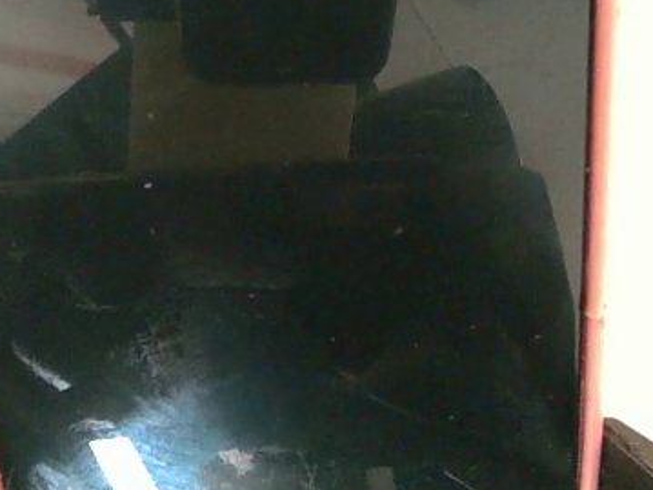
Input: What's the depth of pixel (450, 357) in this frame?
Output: 86 mm
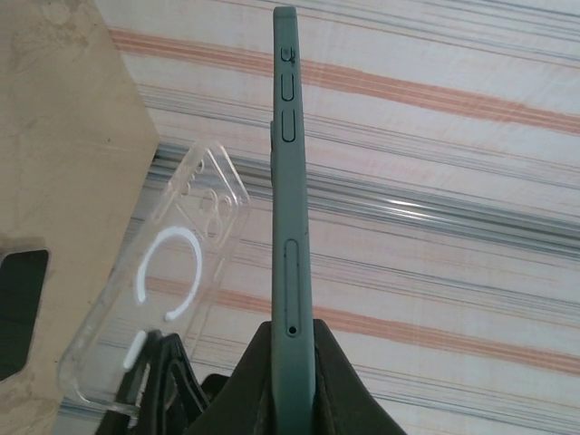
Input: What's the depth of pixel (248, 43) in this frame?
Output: 451 mm
